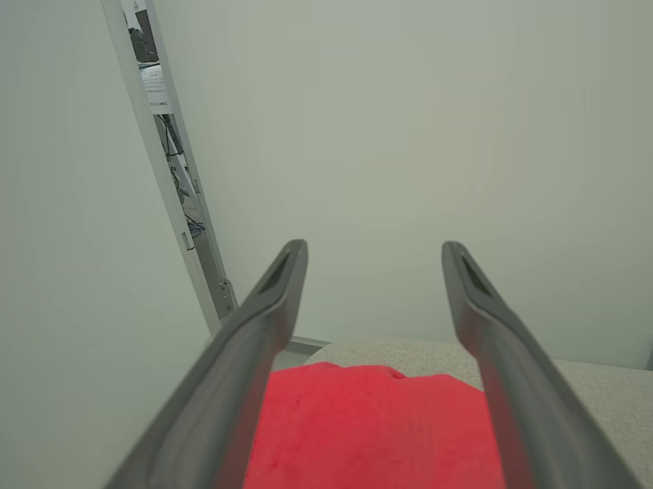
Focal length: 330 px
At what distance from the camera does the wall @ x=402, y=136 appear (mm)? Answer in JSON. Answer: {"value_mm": 557}
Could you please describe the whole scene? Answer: Two dark grey gripper fingers reach into view above a soft red fabric item, which lies on a light grey, speckled surface. Pale, plain panels stand behind and to the left. A narrow gap between them shows cables and other items beyond.
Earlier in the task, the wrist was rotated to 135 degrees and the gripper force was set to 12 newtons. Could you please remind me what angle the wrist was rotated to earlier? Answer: 135 degrees
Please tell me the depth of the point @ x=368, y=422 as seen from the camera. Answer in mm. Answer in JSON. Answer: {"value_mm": 177}
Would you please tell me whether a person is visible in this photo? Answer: No, no person is visible.
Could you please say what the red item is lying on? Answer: A light grey, speckled surface
